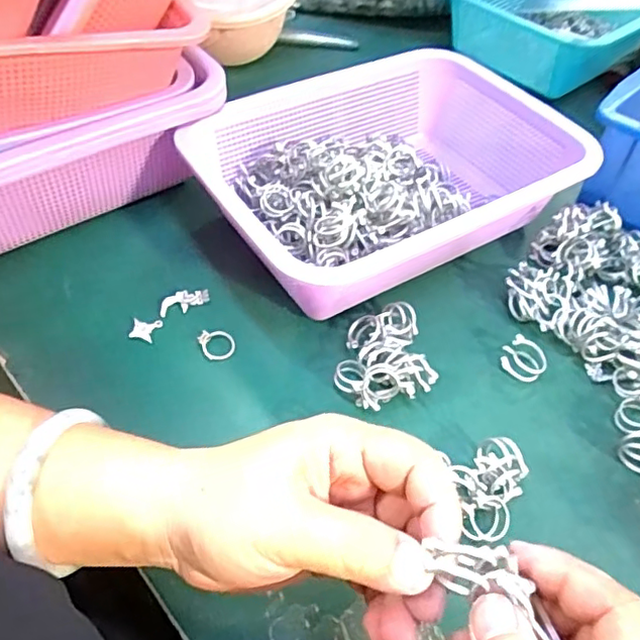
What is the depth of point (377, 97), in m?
0.40
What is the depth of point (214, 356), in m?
0.38
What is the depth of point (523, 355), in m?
0.37
